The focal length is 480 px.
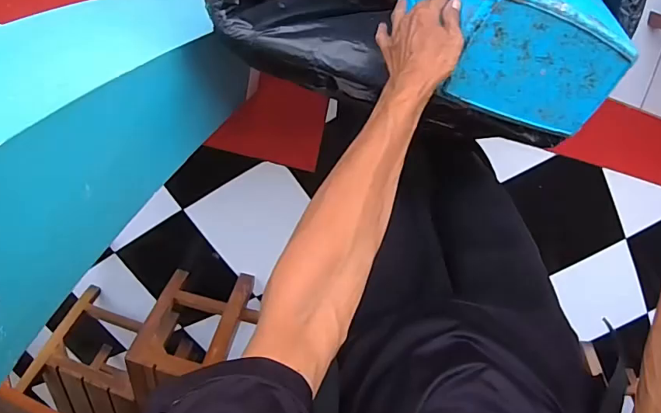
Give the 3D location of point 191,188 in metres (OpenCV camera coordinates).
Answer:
(-0.429, -0.051, 1.429)

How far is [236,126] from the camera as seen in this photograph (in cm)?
110.7

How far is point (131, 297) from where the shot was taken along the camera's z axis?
177.4 centimetres

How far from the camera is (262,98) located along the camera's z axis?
1170mm

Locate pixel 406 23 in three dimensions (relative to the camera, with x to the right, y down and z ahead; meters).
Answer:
(0.078, -0.193, 0.475)

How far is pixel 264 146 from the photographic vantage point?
3.767ft

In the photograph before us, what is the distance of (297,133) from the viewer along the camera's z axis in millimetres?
1206

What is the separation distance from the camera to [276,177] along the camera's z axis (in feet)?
4.592

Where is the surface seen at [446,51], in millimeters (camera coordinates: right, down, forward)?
(115, -157, 455)

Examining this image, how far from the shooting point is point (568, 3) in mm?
439

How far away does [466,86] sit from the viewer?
20.54 inches

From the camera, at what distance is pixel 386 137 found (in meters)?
0.407
